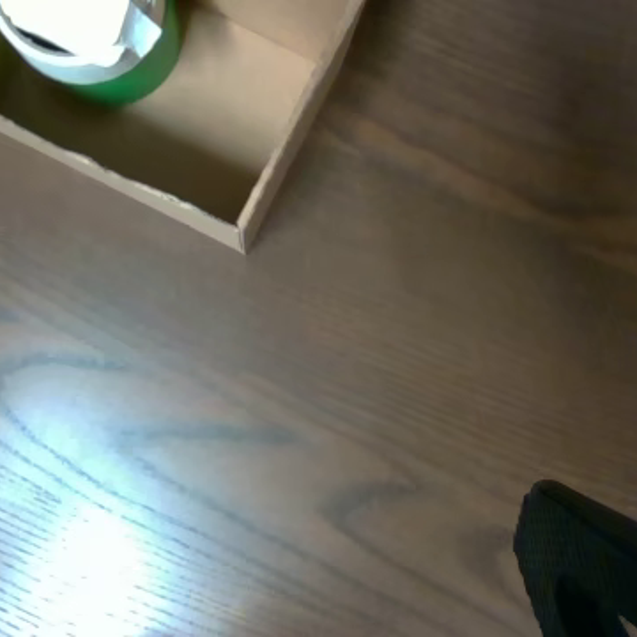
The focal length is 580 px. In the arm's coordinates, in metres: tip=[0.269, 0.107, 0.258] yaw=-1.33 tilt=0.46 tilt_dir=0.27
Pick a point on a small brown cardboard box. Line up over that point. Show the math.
Small brown cardboard box: at (193, 149)
Spot straight below the gripper: (248, 384)
Gap right in the picture ~ -0.036 m
Gap up in the picture ~ 0.149 m
Picture right, in the arm's axes = (cos(yaw), sin(yaw)) = (cos(-1.33), sin(-1.33)) = (0.238, -0.971)
Picture up, in the arm's axes = (-sin(yaw), cos(yaw)) = (0.971, 0.238)
Move = gap right * picture right + gap up * picture up = -0.036 * (0.238, -0.971) + 0.149 * (0.971, 0.238) = (0.136, 0.070) m
Goal = tip + move = (0.269, 0.107) + (0.136, 0.070) = (0.405, 0.177) m
Distance to move = sqrt(0.136**2 + 0.070**2) = 0.153 m
Lined up to begin with (within 0.02 m)? 0.153 >= 0.02, so no
